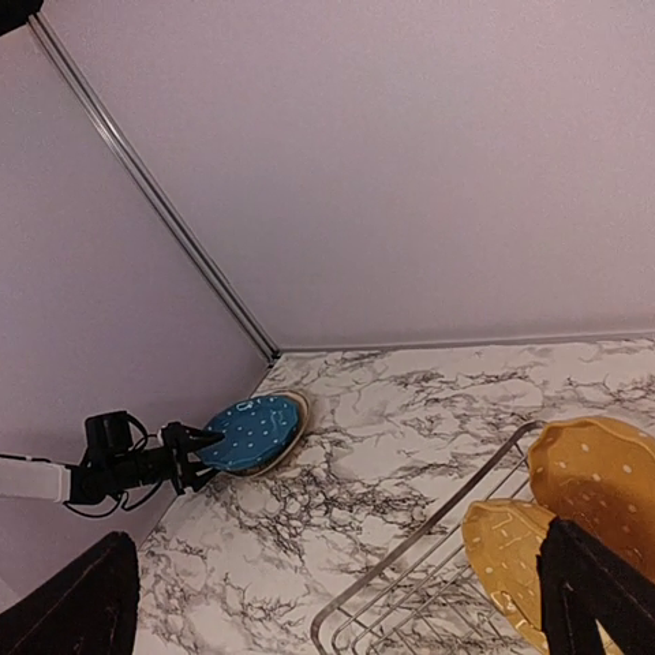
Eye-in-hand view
In gripper coordinates, the offset from the fingertips to the dish rack at x=419, y=603 is 9.8 cm to the right, 38.6 cm down and 20.8 cm forward.
The side of the gripper that the yellow dotted plate at x=602, y=474 is on is the right.
The approach-axis offset between the TCP and the yellow dotted plate at x=602, y=474 is 18.0 cm.
